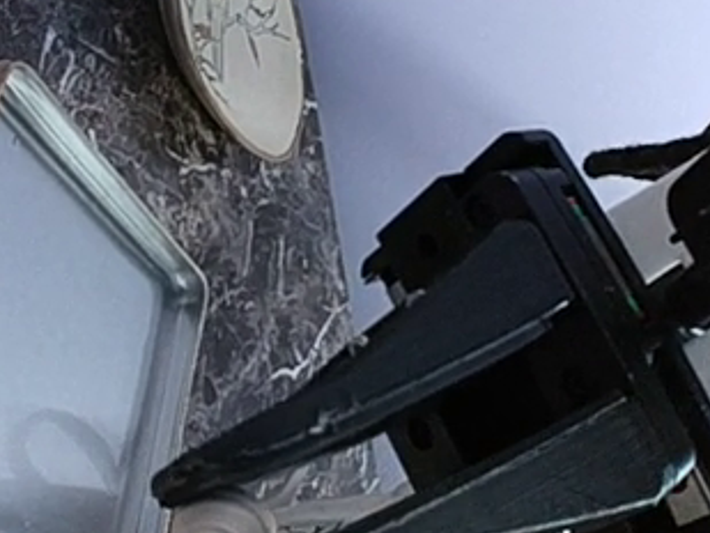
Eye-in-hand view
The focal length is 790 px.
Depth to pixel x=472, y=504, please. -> 12.3 centimetres
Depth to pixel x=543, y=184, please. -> 15.7 centimetres
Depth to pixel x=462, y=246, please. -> 17.3 centimetres
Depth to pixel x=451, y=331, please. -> 13.4 centimetres
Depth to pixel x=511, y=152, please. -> 16.5 centimetres
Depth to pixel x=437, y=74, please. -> 72.5 centimetres
